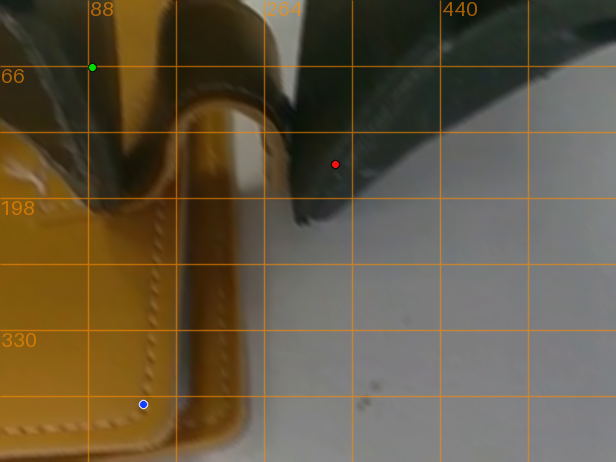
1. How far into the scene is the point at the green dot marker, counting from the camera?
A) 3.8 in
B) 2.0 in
A
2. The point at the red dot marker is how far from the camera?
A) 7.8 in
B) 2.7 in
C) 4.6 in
C
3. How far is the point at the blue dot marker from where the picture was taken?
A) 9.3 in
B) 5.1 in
B
